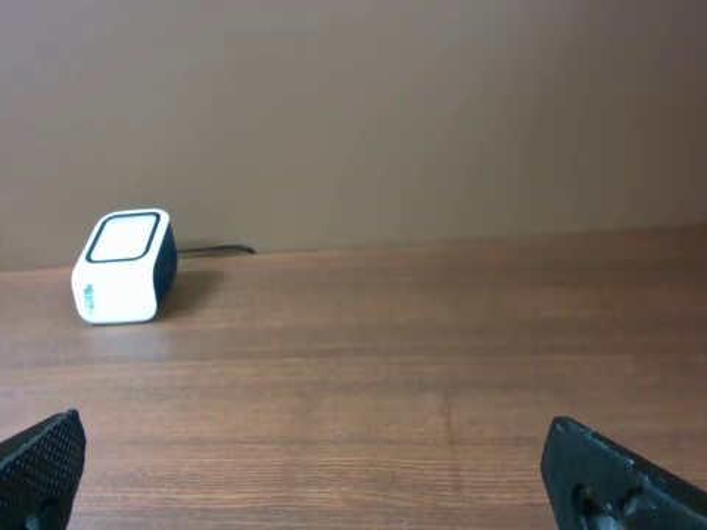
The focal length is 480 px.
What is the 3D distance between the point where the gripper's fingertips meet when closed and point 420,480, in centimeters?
24.0

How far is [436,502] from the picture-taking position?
0.952 feet

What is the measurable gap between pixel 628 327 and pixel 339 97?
0.374 m

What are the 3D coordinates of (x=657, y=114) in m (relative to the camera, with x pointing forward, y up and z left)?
(0.563, 0.170, -0.341)

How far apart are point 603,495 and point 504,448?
0.269 m

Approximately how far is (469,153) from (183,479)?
0.460 meters

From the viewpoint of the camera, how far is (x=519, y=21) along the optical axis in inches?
20.27

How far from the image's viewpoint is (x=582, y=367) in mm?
398

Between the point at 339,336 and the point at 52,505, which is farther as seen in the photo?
the point at 339,336

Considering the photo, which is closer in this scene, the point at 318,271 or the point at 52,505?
the point at 52,505

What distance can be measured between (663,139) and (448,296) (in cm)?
32.0

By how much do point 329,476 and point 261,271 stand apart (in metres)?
0.323

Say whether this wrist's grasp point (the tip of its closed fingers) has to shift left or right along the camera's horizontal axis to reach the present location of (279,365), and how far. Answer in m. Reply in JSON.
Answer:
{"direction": "left", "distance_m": 0.058}

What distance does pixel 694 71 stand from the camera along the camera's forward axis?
54.3 cm

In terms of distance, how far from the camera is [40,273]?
0.624 metres

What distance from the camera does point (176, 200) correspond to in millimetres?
602

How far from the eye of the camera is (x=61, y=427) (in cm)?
8.3

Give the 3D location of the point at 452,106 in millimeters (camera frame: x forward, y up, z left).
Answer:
(555, 181, -112)

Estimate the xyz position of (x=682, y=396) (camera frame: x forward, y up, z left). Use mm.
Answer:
(365, -96, -238)

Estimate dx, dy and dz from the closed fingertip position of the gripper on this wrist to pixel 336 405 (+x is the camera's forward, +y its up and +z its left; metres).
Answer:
(0.274, -0.074, 0.005)

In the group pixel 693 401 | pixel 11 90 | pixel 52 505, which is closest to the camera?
pixel 52 505

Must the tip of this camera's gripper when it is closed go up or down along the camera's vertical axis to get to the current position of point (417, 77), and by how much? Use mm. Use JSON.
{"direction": "up", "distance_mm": 244}

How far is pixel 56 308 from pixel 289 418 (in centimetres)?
35.2

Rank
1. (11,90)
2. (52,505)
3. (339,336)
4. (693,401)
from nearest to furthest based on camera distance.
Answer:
(52,505)
(693,401)
(339,336)
(11,90)

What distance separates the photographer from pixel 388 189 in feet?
1.966

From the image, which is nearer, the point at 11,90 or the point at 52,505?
the point at 52,505

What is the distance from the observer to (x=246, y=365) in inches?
16.42
